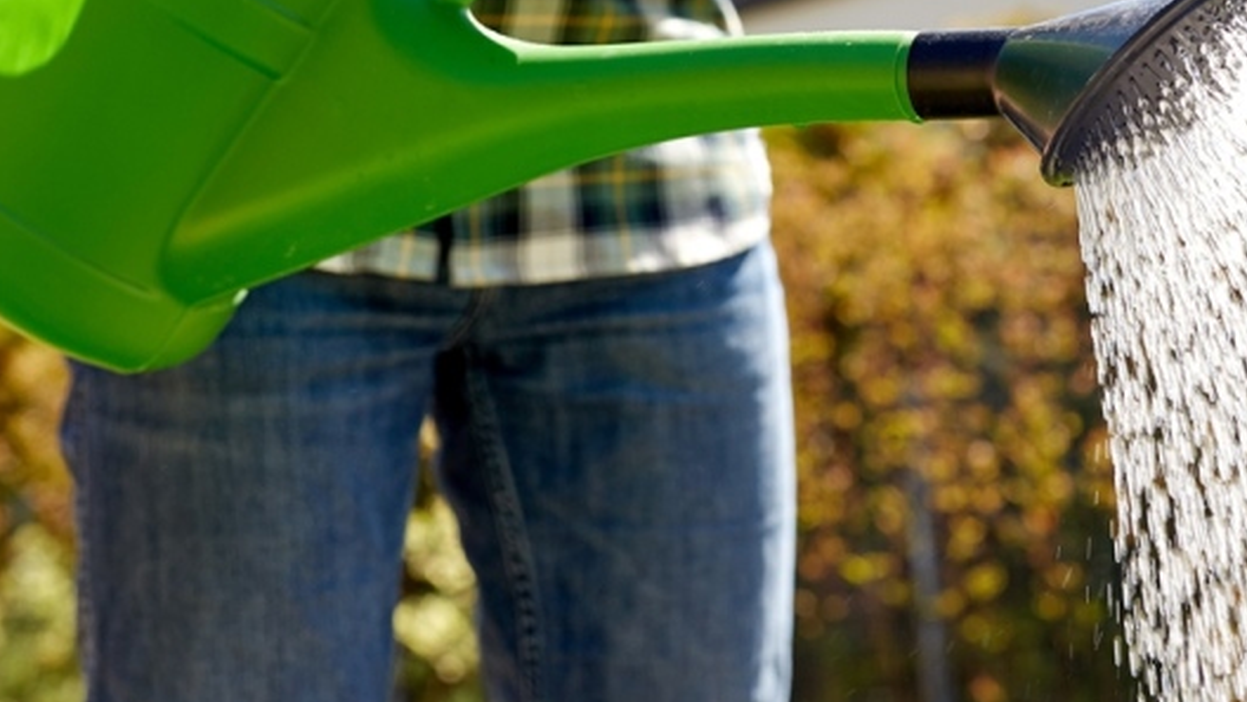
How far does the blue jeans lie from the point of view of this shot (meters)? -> 1.88
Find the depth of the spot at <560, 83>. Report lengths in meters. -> 1.57
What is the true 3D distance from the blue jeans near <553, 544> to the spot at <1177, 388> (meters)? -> 0.43
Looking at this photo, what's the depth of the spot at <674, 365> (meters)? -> 1.87
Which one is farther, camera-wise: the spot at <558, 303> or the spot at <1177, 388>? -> spot at <558, 303>
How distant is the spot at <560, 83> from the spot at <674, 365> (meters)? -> 0.35
